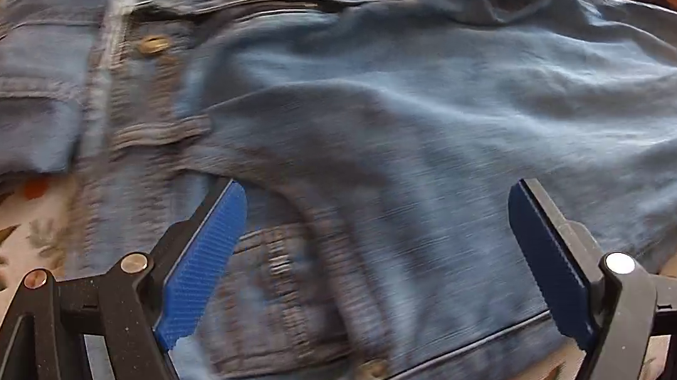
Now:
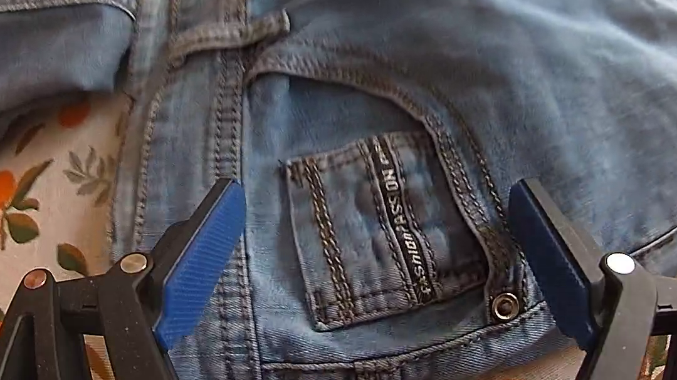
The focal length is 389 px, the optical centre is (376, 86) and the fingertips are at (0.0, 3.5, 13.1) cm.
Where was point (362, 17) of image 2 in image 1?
[268, 121]
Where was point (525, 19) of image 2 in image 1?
[417, 118]
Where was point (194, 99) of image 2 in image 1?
[127, 187]
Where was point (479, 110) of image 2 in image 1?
[360, 206]
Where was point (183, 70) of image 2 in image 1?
[121, 161]
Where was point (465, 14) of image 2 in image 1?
[356, 119]
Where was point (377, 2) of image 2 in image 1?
[282, 107]
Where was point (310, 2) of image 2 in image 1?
[226, 106]
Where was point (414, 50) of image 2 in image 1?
[308, 153]
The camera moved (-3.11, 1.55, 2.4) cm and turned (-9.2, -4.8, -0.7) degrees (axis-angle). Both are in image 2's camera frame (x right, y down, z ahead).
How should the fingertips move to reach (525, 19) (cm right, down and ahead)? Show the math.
Same point in image 1: (417, 118)
Lens distortion: too large to triangulate
Depth ≈ 15.9 cm
Right of the camera ≈ 6.5 cm
Down from the camera ≈ -2.9 cm
Offset = (right, down, depth) − fingertips = (6.5, -2.9, 15.9) − (0.0, 3.5, 13.1) = (6.5, -6.4, 2.8) cm
Between the fingers? no
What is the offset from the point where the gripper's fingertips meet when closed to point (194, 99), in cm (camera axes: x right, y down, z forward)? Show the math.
Same point in image 1: (127, 187)
Lens distortion: too large to triangulate
Depth ≈ 14.0 cm
Right of the camera ≈ -7.2 cm
Down from the camera ≈ 0.5 cm
Offset = (right, down, depth) − fingertips = (-7.2, 0.5, 14.0) − (0.0, 3.5, 13.1) = (-7.2, -3.0, 0.9) cm
Between the fingers? no
